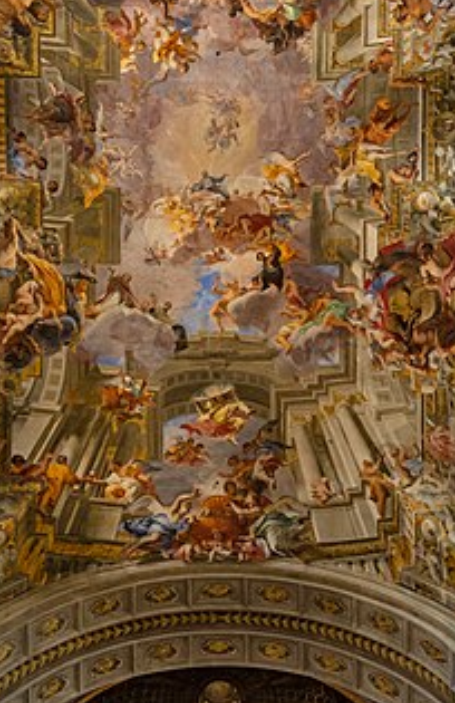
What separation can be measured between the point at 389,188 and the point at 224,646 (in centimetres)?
768

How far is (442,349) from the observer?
11902 millimetres

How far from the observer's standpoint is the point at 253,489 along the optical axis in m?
13.8

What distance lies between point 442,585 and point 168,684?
20.5 feet

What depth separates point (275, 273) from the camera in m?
13.8

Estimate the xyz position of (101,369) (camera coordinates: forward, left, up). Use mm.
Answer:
(13791, 2005, -238)

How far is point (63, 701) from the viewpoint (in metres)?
13.8

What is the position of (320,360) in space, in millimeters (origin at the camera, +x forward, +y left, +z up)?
(14010, -1482, -95)

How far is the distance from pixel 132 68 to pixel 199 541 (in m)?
7.38

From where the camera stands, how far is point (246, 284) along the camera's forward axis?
13.9 metres

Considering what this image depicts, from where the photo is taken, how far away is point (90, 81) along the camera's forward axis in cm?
1304

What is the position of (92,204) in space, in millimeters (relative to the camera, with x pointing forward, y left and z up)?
(13337, 2123, 2338)

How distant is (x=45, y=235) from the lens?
1298 cm

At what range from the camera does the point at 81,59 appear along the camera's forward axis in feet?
42.3

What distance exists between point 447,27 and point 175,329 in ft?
20.1

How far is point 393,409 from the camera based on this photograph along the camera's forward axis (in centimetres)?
1346

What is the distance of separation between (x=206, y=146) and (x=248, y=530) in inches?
236

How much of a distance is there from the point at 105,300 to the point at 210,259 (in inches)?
70.6
